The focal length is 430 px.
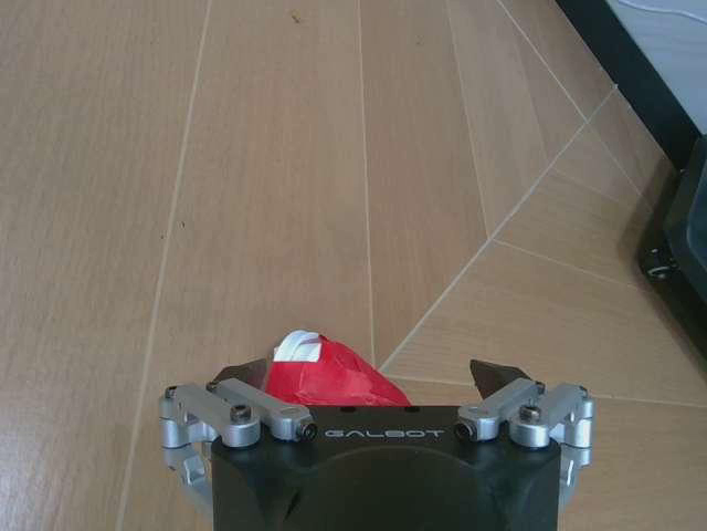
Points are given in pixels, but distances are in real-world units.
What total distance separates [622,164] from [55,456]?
28.88 inches

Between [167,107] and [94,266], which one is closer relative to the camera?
[94,266]

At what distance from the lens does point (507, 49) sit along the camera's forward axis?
0.566 metres

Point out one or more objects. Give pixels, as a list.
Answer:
- red wad (327, 376)

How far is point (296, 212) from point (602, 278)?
1.223 ft

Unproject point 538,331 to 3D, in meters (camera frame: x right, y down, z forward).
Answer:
(0.171, 0.055, 0.385)

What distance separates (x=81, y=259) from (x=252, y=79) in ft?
0.591

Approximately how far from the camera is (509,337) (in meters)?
0.361

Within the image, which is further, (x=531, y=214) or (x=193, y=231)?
(x=531, y=214)

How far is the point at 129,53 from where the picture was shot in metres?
0.271

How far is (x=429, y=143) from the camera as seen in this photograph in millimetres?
400

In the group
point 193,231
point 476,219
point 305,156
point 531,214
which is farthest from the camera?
point 531,214

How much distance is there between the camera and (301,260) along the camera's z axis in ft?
0.925

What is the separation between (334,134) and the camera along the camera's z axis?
33.9 cm

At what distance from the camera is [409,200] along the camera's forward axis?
1.172ft

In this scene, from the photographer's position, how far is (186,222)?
25.1 centimetres

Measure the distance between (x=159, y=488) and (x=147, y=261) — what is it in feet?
0.371

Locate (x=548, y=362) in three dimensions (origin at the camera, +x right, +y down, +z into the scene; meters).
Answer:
(0.177, 0.081, 0.377)
